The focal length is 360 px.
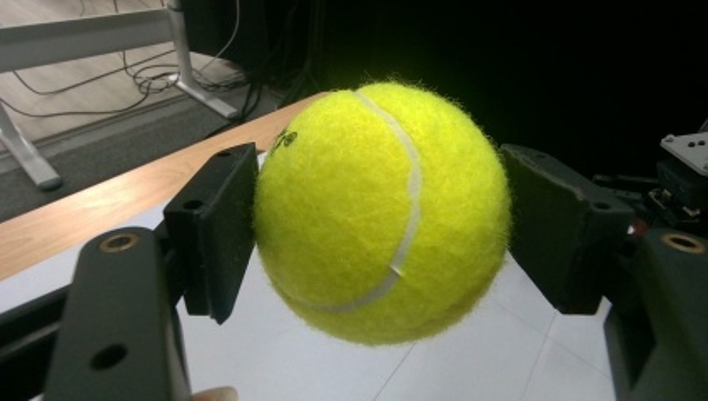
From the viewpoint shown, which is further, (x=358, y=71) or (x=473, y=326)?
(x=358, y=71)

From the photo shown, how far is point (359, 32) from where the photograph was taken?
4.859 ft

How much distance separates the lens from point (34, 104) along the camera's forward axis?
1.669 m

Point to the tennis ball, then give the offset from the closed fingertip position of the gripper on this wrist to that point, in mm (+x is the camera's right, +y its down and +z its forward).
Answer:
[383,214], offset (1, 8, -31)

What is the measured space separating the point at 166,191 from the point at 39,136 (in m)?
1.549

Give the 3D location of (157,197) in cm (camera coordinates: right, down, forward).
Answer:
(-23.6, -0.3, 43.5)

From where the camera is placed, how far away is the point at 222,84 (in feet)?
6.681

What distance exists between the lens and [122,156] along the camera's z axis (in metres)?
1.493

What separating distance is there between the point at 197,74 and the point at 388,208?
7.650 ft

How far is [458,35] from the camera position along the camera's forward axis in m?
1.049

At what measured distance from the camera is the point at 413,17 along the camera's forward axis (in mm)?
1220

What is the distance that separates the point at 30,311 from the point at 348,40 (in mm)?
1614

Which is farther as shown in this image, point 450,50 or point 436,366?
point 450,50

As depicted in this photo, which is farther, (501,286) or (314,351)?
(501,286)

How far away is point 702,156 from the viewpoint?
299mm

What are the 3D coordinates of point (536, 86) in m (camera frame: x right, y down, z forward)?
(0.433, -0.271, 0.852)

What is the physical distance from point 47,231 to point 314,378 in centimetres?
32.0

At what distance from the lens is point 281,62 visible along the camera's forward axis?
1.803 metres
